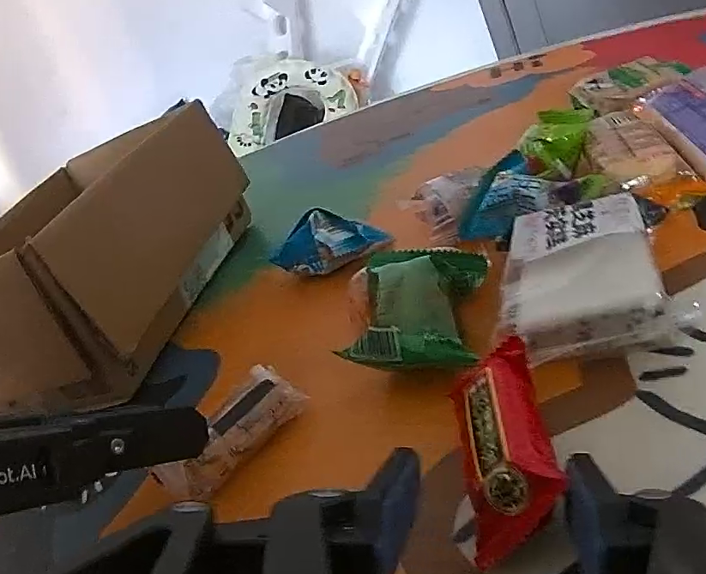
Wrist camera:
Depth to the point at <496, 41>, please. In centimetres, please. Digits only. 191.5
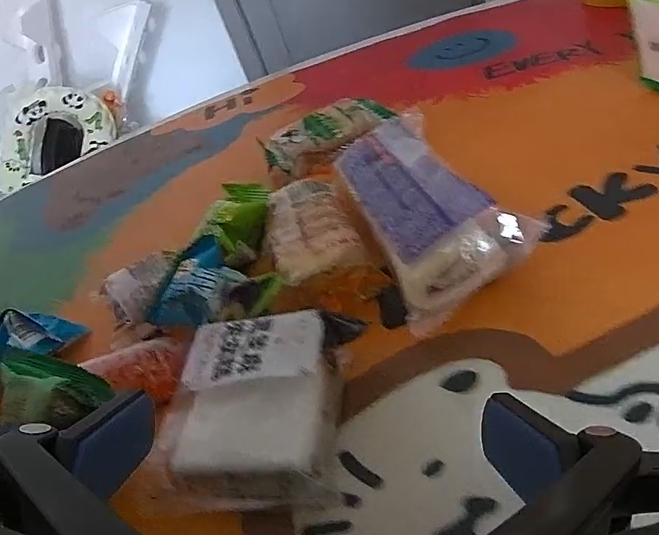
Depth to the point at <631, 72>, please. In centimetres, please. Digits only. 34.0
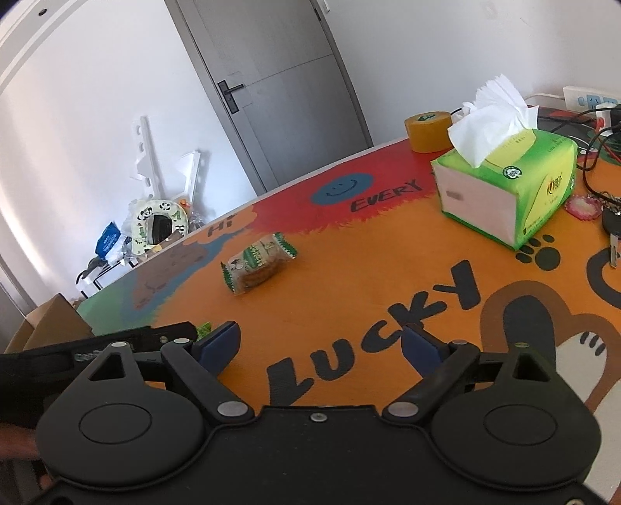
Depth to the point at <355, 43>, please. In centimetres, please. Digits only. 128.5
